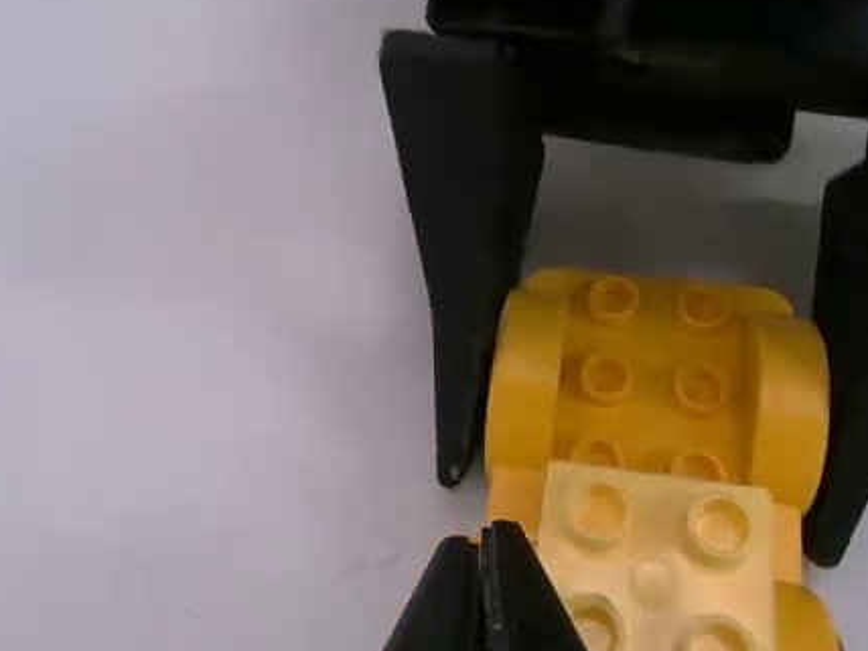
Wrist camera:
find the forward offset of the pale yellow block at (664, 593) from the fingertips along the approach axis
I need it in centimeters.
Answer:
0.6 cm.
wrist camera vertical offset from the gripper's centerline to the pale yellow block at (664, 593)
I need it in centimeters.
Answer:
Down by 1.0 cm.
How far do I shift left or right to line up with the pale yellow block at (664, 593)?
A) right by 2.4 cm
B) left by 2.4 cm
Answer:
A
